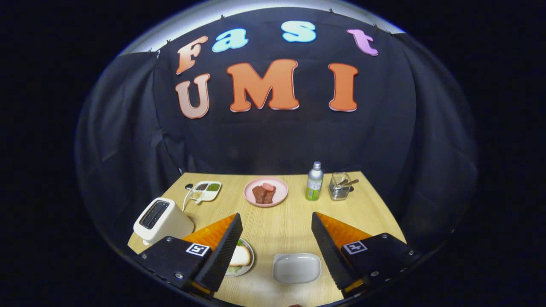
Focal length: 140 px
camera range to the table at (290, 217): 49.9 cm.
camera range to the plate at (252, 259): 30.5 cm.
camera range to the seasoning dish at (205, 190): 64.0 cm.
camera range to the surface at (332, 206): 52.8 cm.
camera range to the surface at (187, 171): 107.4 cm.
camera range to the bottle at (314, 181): 52.1 cm.
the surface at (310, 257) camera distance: 31.7 cm.
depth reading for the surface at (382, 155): 68.4 cm.
